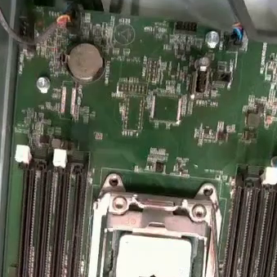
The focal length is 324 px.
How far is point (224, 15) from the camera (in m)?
0.20
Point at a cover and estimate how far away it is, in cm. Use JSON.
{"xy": [155, 209], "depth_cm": 18.7}
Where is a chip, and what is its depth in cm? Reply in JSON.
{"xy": [151, 258], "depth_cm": 18.6}
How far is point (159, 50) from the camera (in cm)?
18.6
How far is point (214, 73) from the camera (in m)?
0.18
